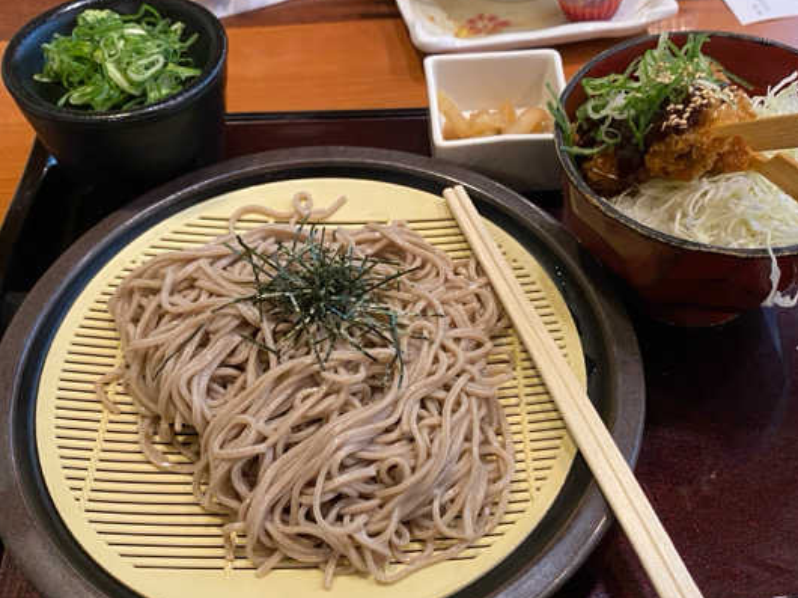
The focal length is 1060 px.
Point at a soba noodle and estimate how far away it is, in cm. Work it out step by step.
Position in the image: (316, 407)
Edge pixels: (112, 302), (506, 491)
Apparent size = √((506 − 112)² + (491 − 302)²) = 437 px
Physical size ≈ 15.9 cm
Depth = focal length × physical size / apparent size = 1060 × 15.9 / 437 = 38.6 cm
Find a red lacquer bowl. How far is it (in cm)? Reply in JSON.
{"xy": [717, 267], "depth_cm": 38.9}
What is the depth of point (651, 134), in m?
0.419
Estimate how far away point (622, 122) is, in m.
0.424
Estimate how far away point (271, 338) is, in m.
0.400
